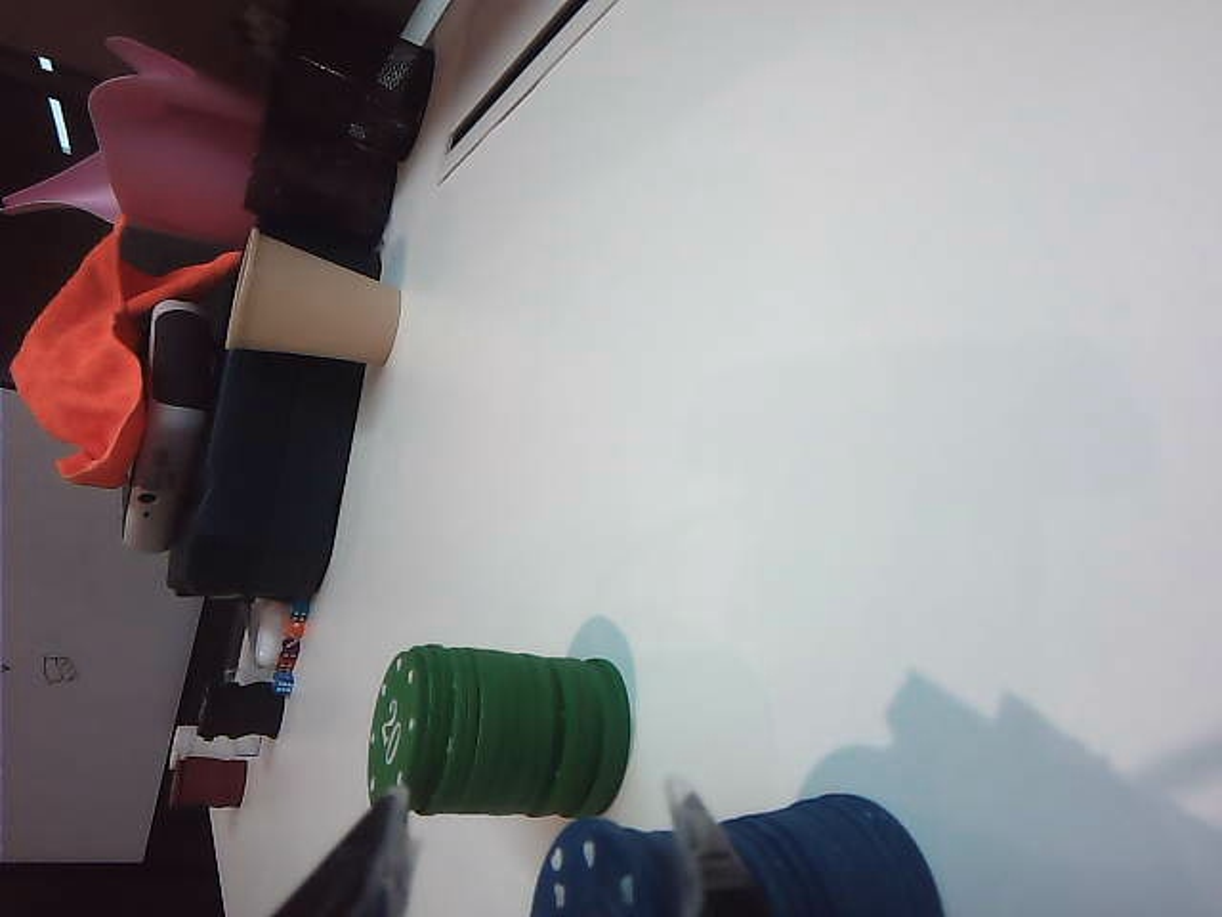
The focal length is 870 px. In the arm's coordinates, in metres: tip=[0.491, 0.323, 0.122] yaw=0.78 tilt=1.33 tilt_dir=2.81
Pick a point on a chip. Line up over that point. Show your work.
Chip: at (594, 881)
Going straight down, the gripper lands at: (991, 839)
Error right in the image ~ -0.024 m
Error up in the image ~ -0.007 m
Image right, in the arm's axes = (cos(yaw), sin(yaw)) = (cos(0.78), sin(0.78)) = (0.711, 0.703)
Image up, in the arm's axes = (-sin(yaw), cos(yaw)) = (-0.703, 0.711)
Move = error right * image right + error up * image up = -0.024 * (0.711, 0.703) + (-0.007) * (-0.703, 0.711) = (-0.012, -0.022) m
New position = tip + move = (0.491, 0.323) + (-0.012, -0.022) = (0.479, 0.301) m
Length of the move = sqrt((-0.012)**2 + (-0.022)**2) = 0.025 m
Lined up to begin with (within 0.02 m)? 0.025 >= 0.02, so no
